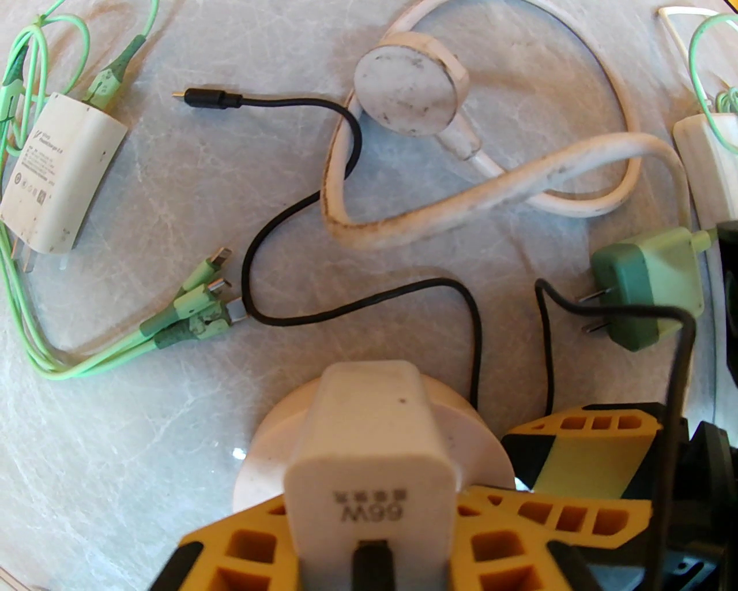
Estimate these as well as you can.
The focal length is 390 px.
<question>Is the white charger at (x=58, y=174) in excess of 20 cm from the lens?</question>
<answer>no</answer>
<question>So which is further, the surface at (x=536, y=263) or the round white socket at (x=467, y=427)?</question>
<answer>the surface at (x=536, y=263)</answer>
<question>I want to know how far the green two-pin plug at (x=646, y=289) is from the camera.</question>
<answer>11.6 cm</answer>
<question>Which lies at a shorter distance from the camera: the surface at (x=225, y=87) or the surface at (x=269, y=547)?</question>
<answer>the surface at (x=269, y=547)</answer>
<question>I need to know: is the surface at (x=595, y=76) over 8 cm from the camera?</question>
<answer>yes</answer>
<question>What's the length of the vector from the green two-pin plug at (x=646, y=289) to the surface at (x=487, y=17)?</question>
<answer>13.2 cm</answer>
